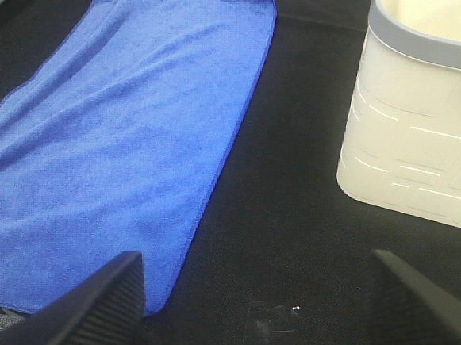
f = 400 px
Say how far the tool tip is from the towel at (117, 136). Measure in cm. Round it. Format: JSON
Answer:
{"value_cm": 39}
